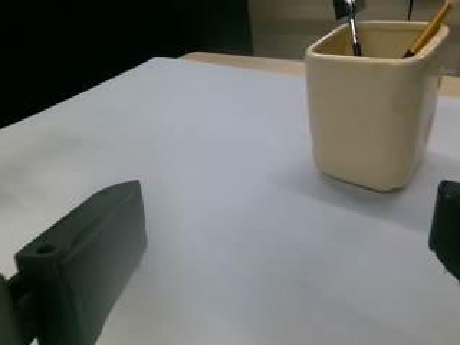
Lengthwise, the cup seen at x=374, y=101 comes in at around 12.9 cm.
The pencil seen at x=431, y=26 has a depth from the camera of 21.5 cm.
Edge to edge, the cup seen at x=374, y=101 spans 9.1 cm.
